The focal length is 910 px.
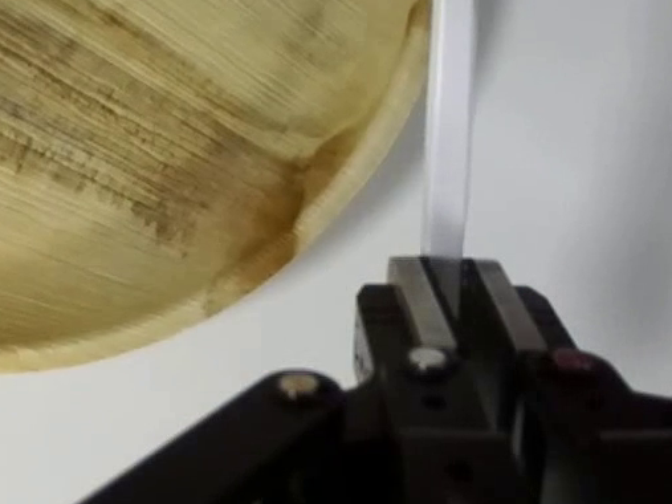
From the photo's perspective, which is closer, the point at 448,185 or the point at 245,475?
the point at 245,475

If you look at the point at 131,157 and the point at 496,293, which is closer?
the point at 496,293

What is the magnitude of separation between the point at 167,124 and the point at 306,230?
0.055m

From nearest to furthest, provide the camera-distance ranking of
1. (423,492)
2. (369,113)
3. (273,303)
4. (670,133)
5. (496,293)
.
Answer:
(423,492) < (496,293) < (369,113) < (273,303) < (670,133)

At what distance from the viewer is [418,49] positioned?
10.17 inches

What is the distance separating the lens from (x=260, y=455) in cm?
10.6

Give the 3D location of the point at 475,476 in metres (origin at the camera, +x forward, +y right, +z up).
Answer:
(0.097, 0.014, -0.023)

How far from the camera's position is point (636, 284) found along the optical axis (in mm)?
314

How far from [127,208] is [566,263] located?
0.475 feet

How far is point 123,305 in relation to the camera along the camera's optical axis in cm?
25.9

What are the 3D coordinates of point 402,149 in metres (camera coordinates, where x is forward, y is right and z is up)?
(0.291, 0.021, 0.033)

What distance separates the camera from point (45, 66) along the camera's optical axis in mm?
260

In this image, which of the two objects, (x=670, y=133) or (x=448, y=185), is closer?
(x=448, y=185)

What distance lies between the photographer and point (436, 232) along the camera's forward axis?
0.174 m

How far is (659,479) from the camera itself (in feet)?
0.325

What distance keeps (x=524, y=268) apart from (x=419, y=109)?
0.064m

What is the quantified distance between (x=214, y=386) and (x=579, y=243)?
0.129 m

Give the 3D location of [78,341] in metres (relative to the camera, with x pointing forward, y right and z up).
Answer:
(0.251, -0.072, -0.025)

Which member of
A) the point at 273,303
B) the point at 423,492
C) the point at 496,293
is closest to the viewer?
the point at 423,492

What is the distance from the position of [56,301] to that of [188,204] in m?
0.048

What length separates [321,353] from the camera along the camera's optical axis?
293 mm

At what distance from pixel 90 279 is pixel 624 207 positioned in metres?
0.176

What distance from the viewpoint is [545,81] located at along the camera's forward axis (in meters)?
0.299
